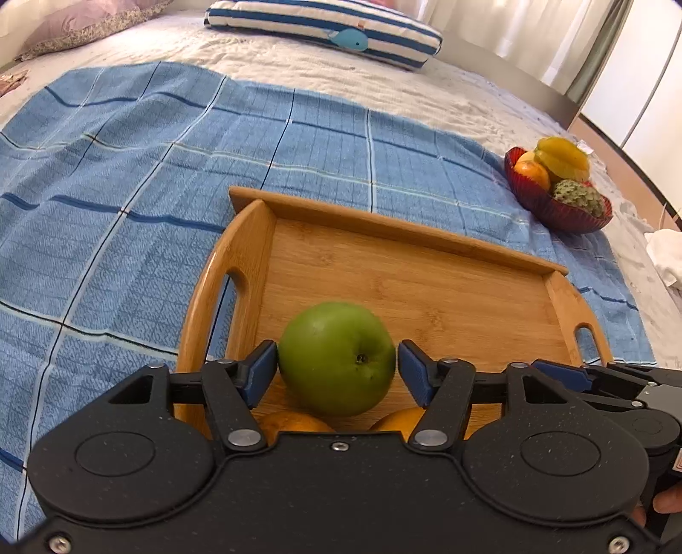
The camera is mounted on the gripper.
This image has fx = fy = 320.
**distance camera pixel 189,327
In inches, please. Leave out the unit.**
5.8

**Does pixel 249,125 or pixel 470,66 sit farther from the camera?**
pixel 470,66

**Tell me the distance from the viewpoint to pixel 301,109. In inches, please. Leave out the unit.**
15.7

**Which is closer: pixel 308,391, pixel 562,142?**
pixel 308,391

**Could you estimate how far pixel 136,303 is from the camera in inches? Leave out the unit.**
6.9

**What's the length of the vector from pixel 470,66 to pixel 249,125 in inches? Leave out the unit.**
53.9

